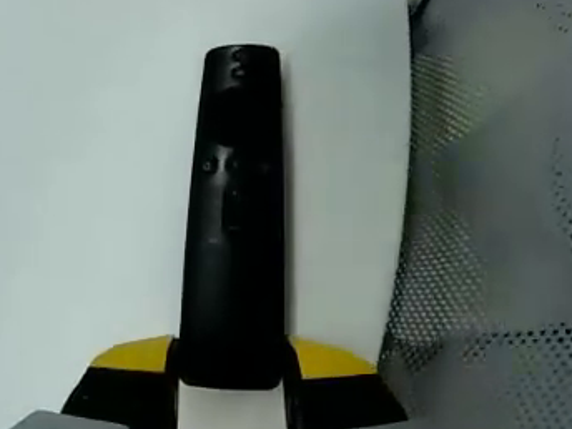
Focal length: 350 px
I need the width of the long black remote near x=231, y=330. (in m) 0.033 metres
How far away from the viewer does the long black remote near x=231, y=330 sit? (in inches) 4.1 inches
